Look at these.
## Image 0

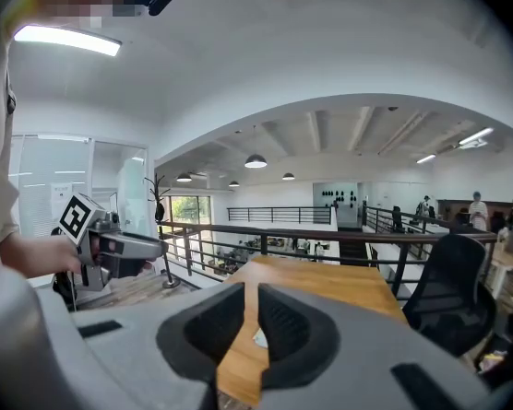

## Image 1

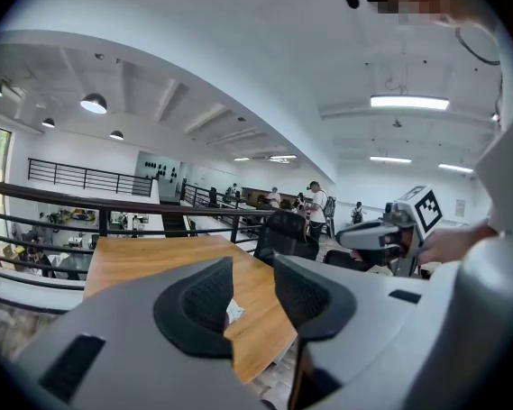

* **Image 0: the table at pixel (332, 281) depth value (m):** 0.72
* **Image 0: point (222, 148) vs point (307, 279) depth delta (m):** 4.02
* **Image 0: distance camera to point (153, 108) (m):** 1.94
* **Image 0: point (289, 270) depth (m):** 0.91
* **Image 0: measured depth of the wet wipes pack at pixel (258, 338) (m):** 0.38
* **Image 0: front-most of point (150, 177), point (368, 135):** point (150, 177)
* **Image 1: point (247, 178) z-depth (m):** 6.52
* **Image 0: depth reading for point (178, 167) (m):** 4.70
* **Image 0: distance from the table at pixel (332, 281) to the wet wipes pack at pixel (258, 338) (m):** 0.58
